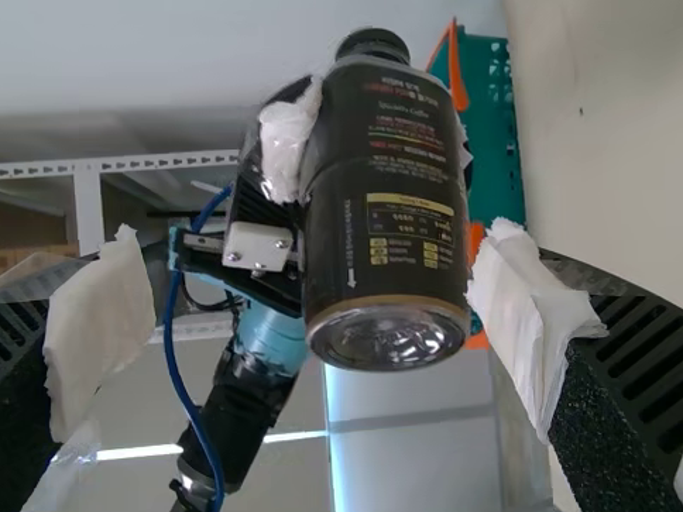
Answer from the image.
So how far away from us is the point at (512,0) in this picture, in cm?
58.6
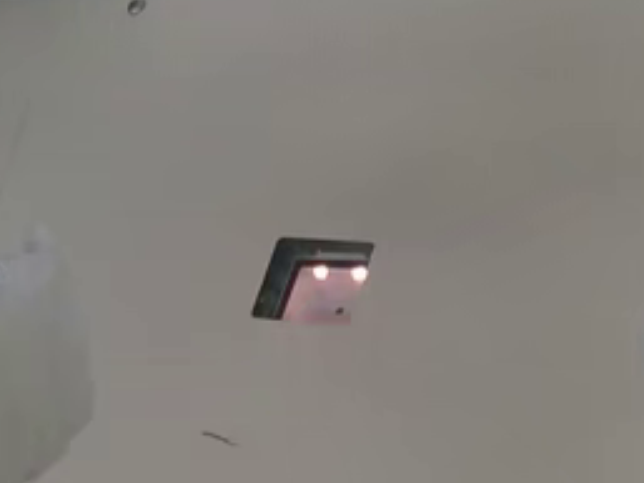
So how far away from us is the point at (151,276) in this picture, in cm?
60.1
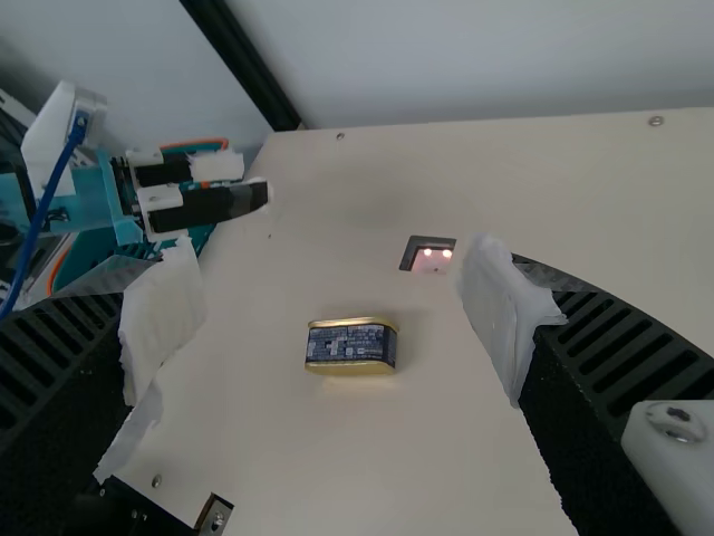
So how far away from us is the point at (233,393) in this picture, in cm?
56.2
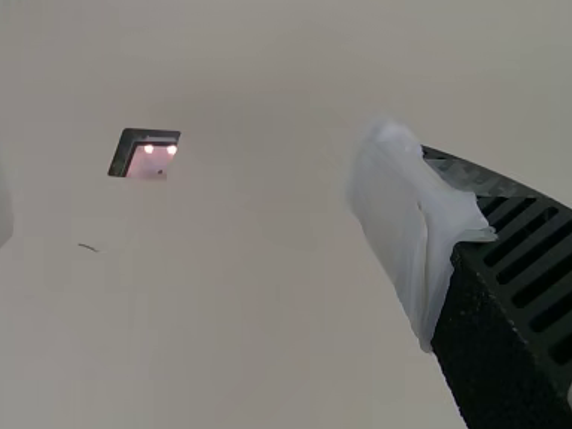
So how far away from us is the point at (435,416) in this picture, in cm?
39.8
